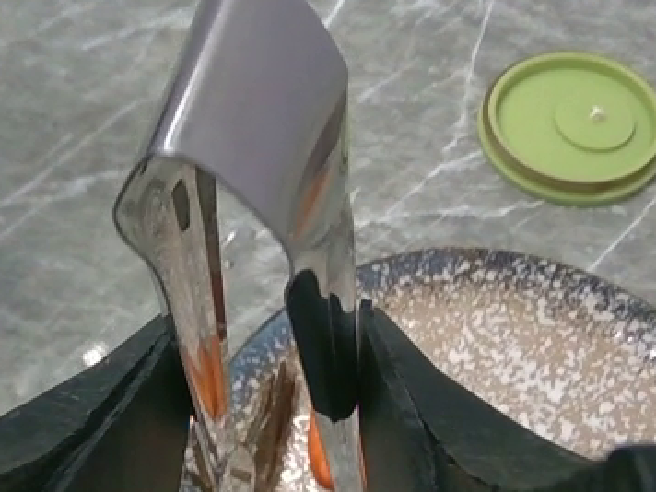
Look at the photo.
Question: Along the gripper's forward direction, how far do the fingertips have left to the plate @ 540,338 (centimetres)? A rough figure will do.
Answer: About 12 cm.

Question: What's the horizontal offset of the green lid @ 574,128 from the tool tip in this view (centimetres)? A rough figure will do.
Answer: Right by 17 cm.

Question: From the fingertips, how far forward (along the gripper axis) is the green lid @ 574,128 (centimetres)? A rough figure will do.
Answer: About 25 cm.

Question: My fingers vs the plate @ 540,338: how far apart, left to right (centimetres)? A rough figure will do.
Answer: Right by 13 cm.

